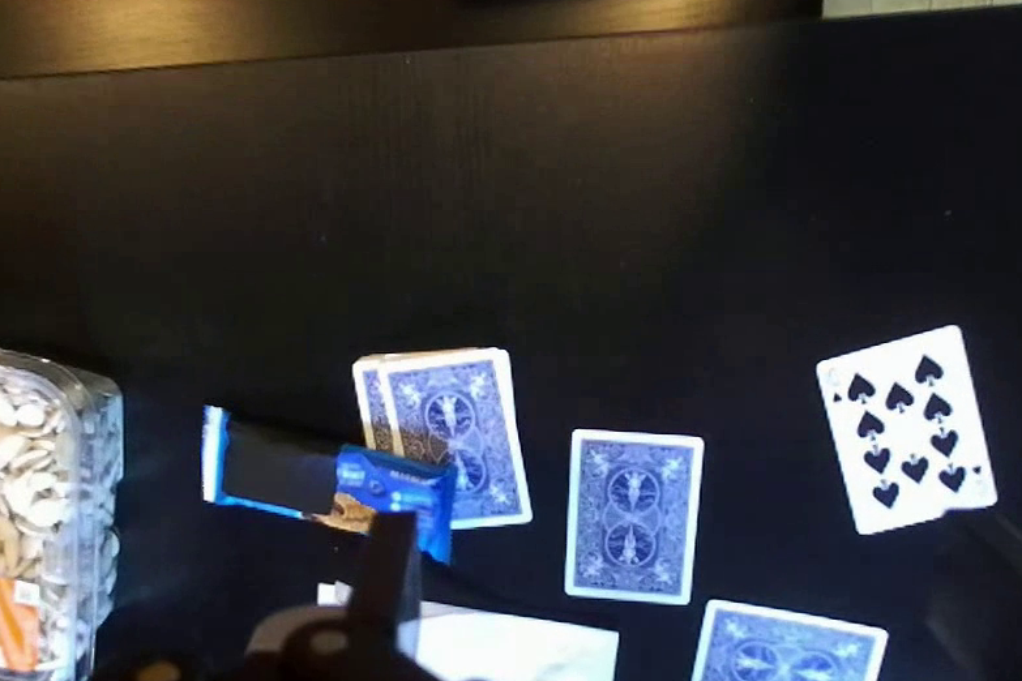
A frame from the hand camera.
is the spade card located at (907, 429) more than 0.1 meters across no
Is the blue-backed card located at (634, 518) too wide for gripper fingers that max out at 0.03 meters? yes
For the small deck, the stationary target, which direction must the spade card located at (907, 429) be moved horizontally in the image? left
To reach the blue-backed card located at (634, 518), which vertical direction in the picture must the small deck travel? down
